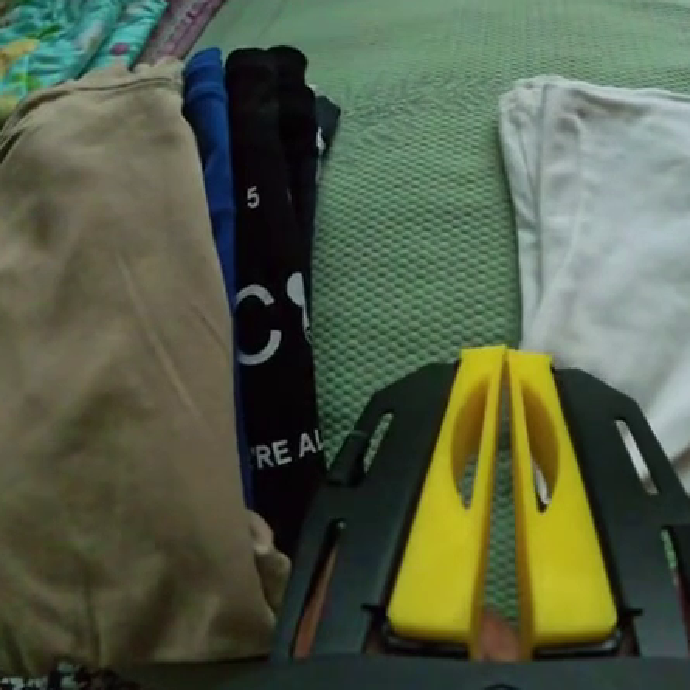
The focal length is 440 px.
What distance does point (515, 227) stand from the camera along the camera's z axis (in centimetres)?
33.7

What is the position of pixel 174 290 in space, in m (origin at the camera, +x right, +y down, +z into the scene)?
(-0.105, -0.033, 0.266)

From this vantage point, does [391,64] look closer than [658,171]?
No

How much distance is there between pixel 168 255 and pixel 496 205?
259 mm

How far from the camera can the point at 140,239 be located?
27.1cm

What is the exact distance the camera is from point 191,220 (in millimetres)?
275

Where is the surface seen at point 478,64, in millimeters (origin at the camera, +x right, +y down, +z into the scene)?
(124, -321, 425)

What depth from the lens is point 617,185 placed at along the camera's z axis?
0.985ft

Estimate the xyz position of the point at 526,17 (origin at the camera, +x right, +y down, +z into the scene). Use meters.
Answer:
(0.190, -0.428, 0.440)

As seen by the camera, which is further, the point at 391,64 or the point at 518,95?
the point at 391,64

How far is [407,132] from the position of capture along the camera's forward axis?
413 millimetres

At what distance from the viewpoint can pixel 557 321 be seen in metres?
0.271

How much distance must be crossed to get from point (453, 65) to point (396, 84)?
6.8cm

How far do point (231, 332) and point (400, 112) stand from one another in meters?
0.296

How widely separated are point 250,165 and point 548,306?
22.9 centimetres

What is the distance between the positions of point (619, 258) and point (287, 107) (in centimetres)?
28.0

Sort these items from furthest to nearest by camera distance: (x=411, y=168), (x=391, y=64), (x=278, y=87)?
1. (x=391, y=64)
2. (x=411, y=168)
3. (x=278, y=87)

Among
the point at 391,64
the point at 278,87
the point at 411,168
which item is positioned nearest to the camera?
the point at 278,87

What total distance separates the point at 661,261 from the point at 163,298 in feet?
1.155

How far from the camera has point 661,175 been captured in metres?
0.288

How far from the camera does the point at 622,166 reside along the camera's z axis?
0.303 metres

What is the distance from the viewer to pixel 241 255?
29.2 cm

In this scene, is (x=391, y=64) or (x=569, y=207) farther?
(x=391, y=64)
